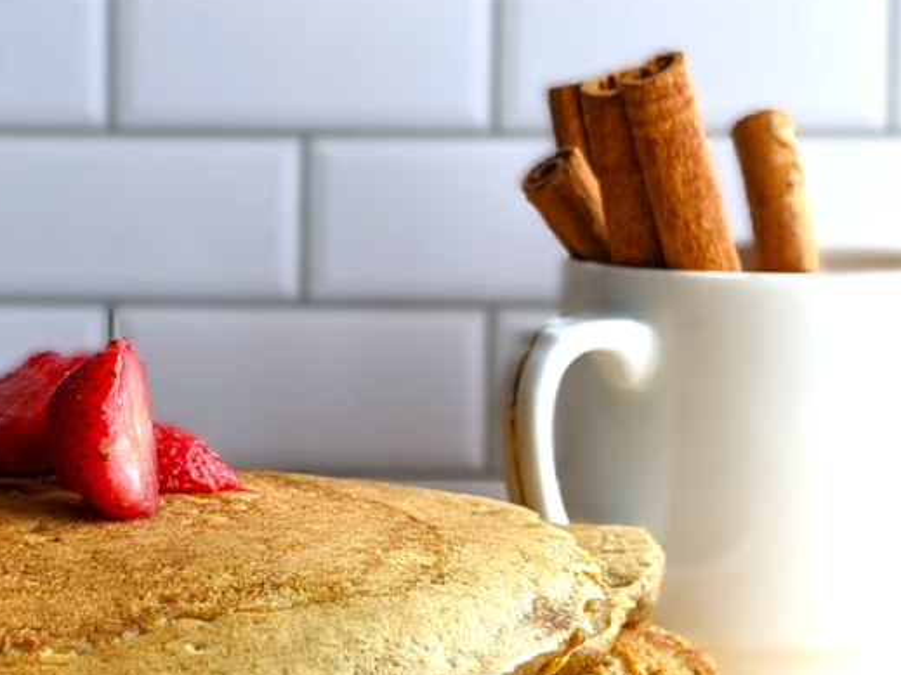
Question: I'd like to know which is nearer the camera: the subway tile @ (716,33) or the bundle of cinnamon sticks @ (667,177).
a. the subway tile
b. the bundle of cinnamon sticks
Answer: b.

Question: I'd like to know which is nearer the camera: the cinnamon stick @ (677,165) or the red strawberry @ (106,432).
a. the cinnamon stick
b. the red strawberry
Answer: b.

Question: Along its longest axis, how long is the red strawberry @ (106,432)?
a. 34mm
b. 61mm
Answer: a.

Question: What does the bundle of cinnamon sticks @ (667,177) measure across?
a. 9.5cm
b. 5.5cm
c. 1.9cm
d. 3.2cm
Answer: b.

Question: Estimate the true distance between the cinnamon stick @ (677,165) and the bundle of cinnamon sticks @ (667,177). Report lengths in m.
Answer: 0.004m.

